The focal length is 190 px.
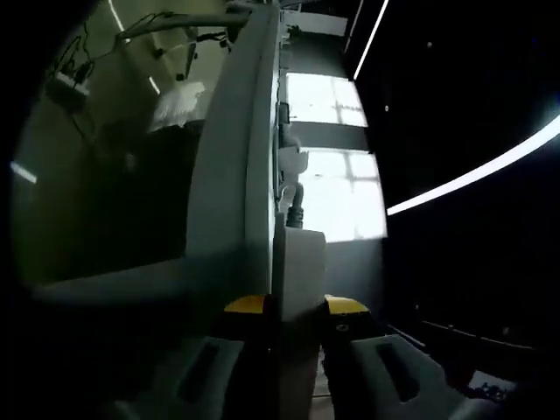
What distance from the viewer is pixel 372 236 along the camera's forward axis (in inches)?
122.21

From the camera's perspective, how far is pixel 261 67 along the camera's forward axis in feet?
0.721

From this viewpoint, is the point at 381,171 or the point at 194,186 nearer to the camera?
the point at 194,186

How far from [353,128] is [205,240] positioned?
4011 mm

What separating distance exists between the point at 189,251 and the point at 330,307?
0.488ft

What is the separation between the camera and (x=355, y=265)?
2.987m

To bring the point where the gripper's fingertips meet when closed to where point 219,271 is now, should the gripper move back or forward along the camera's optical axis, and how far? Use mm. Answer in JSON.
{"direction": "forward", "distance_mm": 41}

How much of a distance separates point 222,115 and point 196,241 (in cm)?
15.4

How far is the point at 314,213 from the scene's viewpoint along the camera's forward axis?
310.6 centimetres

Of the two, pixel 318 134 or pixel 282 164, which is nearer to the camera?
pixel 282 164

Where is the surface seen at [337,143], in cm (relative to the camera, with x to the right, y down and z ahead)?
(88.3, -130.5, 337.6)

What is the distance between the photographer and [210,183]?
0.591ft

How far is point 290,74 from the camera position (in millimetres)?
3691

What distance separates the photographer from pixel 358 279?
294.3cm

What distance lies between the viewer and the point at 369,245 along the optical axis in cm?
307.0

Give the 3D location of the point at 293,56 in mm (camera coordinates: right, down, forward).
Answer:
(35, -4350, 3850)

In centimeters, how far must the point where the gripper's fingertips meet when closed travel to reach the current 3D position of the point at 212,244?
9.1

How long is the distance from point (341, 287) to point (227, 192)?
3166 millimetres

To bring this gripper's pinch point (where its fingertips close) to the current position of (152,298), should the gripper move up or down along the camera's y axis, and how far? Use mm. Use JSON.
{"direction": "down", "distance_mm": 56}

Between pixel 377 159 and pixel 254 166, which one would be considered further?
pixel 377 159

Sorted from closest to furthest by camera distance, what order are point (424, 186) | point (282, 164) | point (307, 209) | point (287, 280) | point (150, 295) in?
1. point (287, 280)
2. point (150, 295)
3. point (282, 164)
4. point (424, 186)
5. point (307, 209)

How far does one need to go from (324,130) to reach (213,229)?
367.7cm

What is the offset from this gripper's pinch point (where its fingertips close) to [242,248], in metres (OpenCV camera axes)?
(-0.045, -0.014, 0.047)

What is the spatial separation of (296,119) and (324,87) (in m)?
1.323

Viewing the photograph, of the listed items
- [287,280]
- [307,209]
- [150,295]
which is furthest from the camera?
[307,209]

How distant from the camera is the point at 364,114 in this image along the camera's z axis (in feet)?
11.835

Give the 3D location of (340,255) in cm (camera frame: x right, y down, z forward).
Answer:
(82.6, 77.3, 300.0)
